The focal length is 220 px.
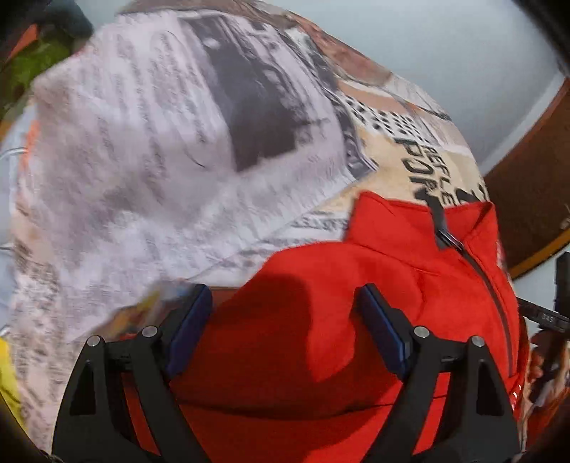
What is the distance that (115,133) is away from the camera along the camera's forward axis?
0.087m

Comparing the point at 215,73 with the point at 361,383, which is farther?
the point at 215,73

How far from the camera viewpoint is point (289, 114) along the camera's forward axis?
0.496ft

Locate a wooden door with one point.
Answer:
(534, 178)

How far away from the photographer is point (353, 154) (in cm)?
19.6

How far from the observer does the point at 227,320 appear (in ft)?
0.314

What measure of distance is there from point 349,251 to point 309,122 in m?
0.113

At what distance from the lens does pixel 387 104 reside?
23.8 cm

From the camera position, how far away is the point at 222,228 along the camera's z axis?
143 mm

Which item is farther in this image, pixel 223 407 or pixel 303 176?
pixel 303 176

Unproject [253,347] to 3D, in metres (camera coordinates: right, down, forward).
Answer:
(-0.014, 0.052, 0.085)

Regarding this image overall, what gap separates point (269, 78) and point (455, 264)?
0.215 m

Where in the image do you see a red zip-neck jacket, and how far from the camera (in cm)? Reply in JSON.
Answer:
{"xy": [409, 285], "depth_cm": 10.3}

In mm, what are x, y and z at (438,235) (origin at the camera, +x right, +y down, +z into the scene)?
(148, 6, 174)

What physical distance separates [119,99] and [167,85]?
3.2 cm

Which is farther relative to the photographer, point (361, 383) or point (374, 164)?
point (374, 164)

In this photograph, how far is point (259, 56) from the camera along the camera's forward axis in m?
0.139

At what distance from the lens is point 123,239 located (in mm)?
114

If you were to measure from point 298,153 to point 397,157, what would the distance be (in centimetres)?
12.2
